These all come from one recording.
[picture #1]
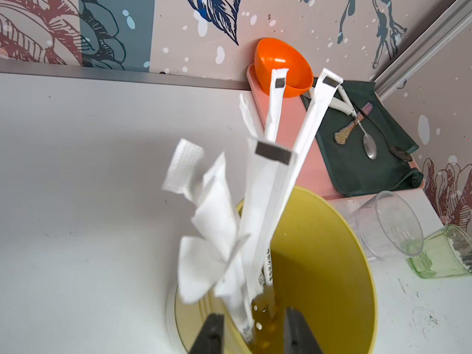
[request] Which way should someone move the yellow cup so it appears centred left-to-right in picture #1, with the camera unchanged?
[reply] Left
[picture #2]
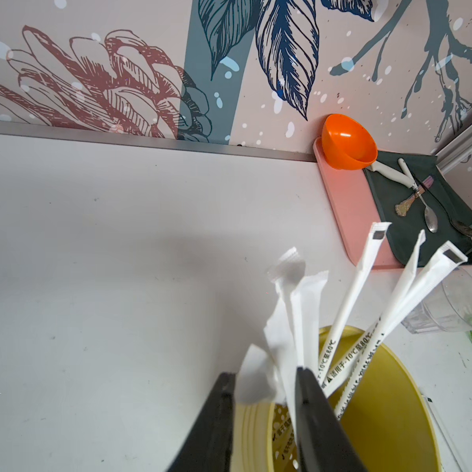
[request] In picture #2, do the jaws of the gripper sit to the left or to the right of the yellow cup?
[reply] Left
